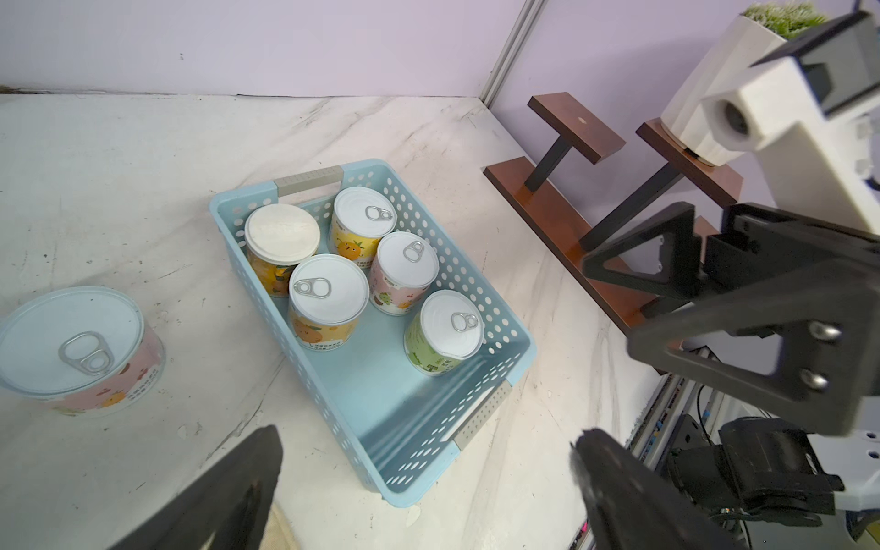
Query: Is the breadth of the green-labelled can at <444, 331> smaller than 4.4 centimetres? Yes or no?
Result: No
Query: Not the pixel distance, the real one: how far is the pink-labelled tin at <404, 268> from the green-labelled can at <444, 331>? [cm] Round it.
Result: Around 8 centimetres
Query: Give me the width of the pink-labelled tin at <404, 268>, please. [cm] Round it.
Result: Around 7 centimetres
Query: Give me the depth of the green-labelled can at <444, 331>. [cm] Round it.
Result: Around 33 centimetres
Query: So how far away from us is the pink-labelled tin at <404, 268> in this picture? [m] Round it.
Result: Around 0.35 metres
